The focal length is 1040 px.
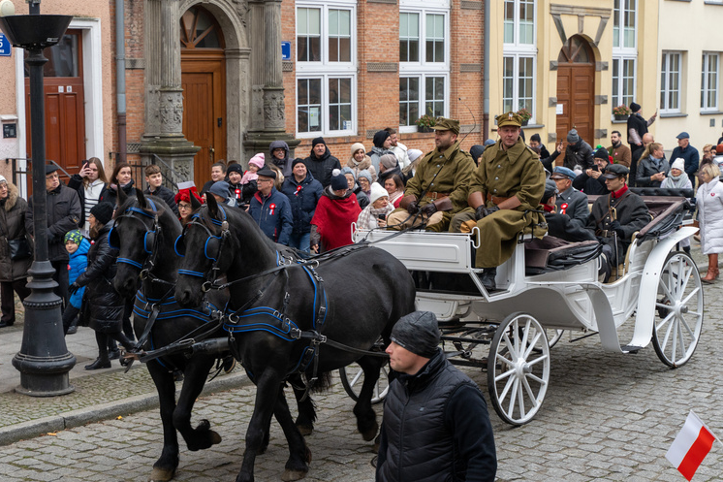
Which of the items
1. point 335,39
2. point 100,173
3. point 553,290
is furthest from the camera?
point 335,39

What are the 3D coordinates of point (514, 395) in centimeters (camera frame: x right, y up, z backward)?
(122, -123, -836)

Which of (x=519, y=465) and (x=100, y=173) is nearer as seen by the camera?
(x=519, y=465)

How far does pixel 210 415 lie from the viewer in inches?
351

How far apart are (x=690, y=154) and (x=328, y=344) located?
49.9ft

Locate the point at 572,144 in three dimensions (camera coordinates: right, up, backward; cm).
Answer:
(385, 177, -1909)

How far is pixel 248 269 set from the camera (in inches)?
279

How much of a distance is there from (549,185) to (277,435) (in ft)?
11.4

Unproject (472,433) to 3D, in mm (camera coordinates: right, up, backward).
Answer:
(469, -811, -4414)

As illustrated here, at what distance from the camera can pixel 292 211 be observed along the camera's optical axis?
12459 millimetres

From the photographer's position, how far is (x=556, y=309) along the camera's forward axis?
920 centimetres

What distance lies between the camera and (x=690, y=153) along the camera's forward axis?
20.8 metres

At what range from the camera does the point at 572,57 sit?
91.0 ft

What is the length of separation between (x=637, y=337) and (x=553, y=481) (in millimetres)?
2920

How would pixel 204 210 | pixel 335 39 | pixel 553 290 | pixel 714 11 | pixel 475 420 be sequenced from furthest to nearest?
pixel 714 11
pixel 335 39
pixel 553 290
pixel 204 210
pixel 475 420

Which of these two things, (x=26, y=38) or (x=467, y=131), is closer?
(x=26, y=38)

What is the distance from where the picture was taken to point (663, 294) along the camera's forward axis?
10.9m

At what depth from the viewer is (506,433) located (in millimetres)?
8253

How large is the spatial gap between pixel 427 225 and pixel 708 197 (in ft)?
27.6

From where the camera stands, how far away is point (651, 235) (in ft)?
33.4

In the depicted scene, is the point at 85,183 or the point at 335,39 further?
the point at 335,39

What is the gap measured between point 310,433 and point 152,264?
1939mm

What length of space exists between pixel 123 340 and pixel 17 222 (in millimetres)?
2923
